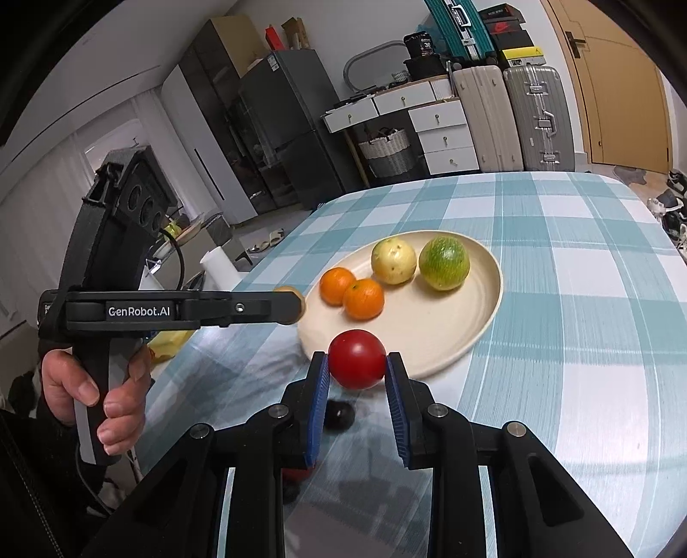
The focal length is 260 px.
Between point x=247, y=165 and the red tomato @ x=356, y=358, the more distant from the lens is point x=247, y=165.
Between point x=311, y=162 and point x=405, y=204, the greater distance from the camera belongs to point x=311, y=162.
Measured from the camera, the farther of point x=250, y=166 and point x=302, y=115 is point x=250, y=166.
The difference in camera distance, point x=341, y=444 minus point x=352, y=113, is -1.28 metres.
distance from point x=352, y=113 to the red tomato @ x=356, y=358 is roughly 1.84 metres
